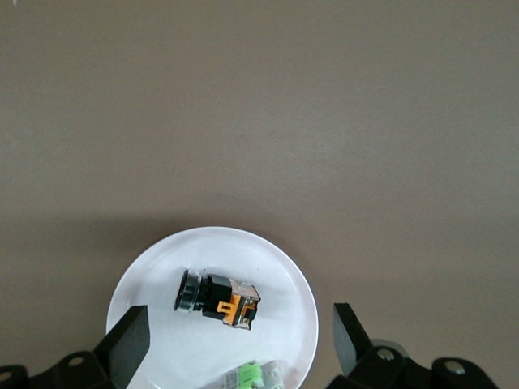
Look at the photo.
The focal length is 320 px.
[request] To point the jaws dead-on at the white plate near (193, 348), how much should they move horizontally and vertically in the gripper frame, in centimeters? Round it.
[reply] 5 left; 10 down
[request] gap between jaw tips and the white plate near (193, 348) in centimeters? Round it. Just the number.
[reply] 16
